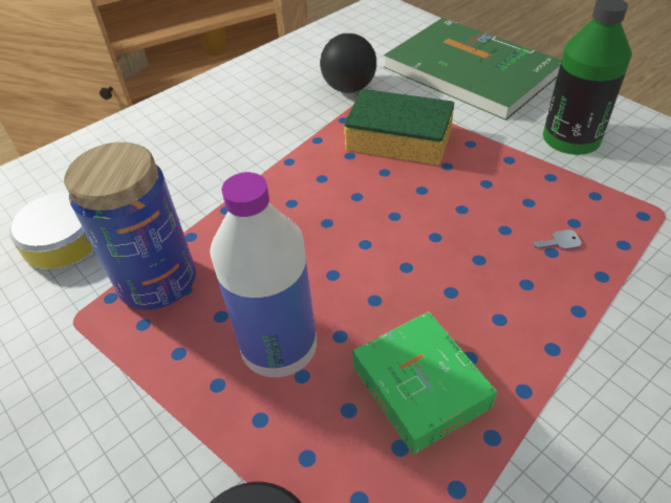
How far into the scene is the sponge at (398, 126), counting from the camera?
66 cm

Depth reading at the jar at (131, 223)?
47 cm

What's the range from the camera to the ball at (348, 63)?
73 cm

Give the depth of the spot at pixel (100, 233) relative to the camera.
48 cm

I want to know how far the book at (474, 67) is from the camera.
78 cm

